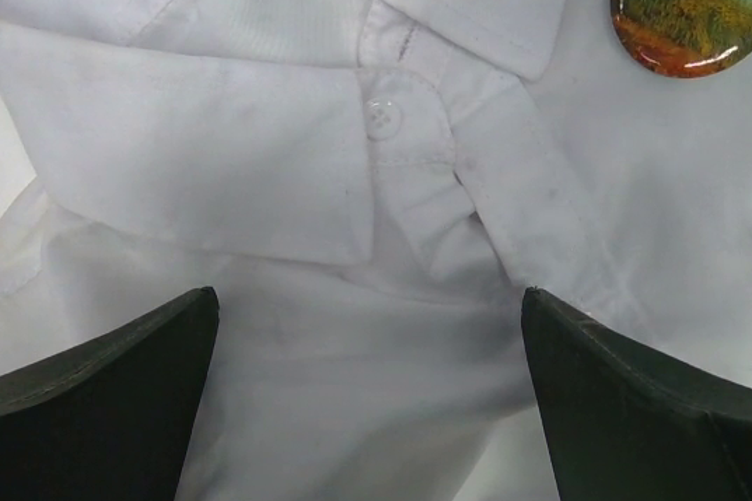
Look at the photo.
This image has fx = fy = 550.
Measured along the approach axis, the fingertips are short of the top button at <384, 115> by 4.0 centimetres.
